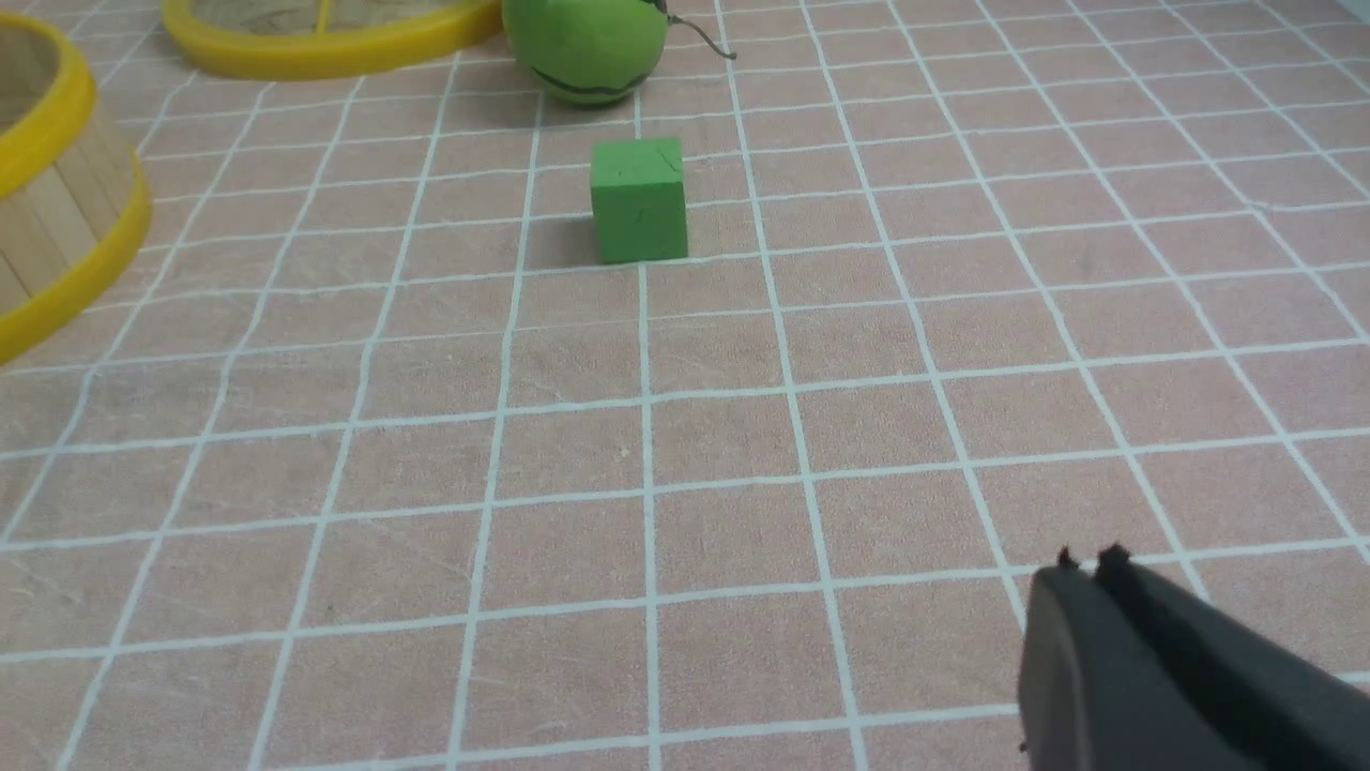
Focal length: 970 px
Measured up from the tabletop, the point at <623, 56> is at 31 millimeters.
